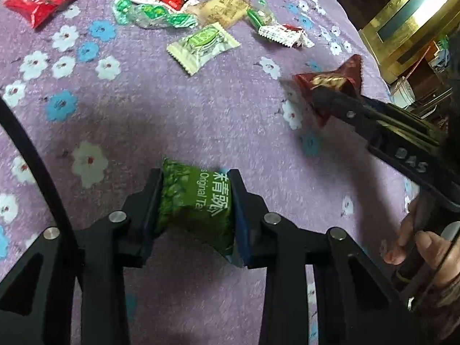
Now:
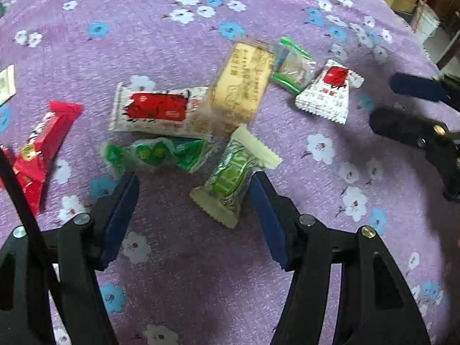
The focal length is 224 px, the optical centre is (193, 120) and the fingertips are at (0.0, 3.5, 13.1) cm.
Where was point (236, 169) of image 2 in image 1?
[208, 33]
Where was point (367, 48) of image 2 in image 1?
[325, 40]
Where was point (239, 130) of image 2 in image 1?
[216, 24]
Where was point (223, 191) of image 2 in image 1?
[194, 42]
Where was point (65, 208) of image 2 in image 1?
[61, 32]
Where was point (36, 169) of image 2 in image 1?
out of view
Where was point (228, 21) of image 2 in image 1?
out of view
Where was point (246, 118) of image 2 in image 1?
[221, 23]
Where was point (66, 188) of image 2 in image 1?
[69, 21]
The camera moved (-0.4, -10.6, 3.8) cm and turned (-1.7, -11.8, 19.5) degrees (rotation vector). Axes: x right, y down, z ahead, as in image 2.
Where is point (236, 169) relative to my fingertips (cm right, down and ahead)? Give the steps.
In image 1: (208, 33)
Lens distortion: small
Without the rotation = (208, 33) rotated by (1.7, 11.8, -19.5) degrees = (223, 15)
Parallax in y = 15 - 169 = -154 px
Pixels from centre = 15 - 120 = -105 px
Depth = (focal length * move down - pixels from centre * move ahead) / parallax = (224 * (-10.6) - (-105) * 3.8) / (-154) = (-2374.4 - (-399)) / (-154) = -1975.4 / (-154) = 12.8 cm
Right of the camera = (x - centre x) * depth / focal length = (236 - 193) * 12.8 / 224 = 2.5 cm
Down from the camera = (y - centre y) * depth / focal length = (169 - 120) * 12.8 / 224 = 2.8 cm
Offset = (right, down, depth) - fingertips = (2.5, 2.8, 12.8) - (0.0, 3.5, 13.1) = (2.5, -0.7, -0.3) cm
Would the fingertips close on that exact spot? maybe
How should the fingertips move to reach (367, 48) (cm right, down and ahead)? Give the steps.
In image 1: (325, 40)
Lens distortion: too large to triangulate
Estimated depth: about 17.9 cm
Right of the camera: about 19.0 cm
Down from the camera: about -7.9 cm
Offset = (right, down, depth) - fingertips = (19.0, -7.9, 17.9) - (0.0, 3.5, 13.1) = (19.0, -11.4, 4.8) cm
Would the fingertips close on that exact spot? no
